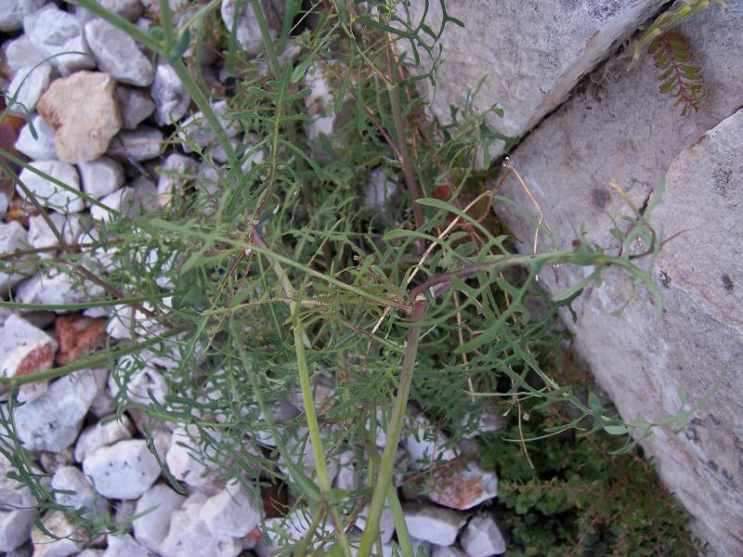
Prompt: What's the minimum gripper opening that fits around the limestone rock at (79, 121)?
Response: 42 mm

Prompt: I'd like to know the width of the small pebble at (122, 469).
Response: 28 mm

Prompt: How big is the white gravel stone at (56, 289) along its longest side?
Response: 44 mm

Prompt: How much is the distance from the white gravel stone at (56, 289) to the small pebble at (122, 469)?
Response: 97 mm

